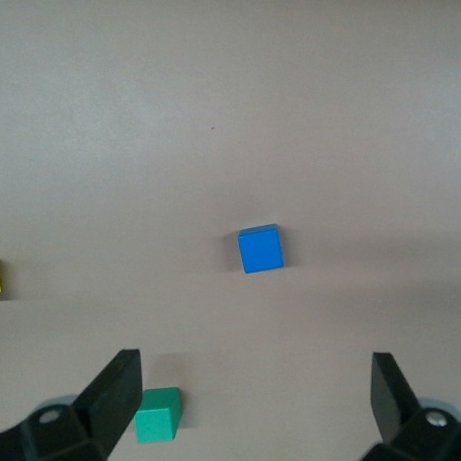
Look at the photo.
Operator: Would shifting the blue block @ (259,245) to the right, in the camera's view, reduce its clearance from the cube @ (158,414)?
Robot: No.
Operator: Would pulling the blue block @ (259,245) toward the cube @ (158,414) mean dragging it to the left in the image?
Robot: Yes.
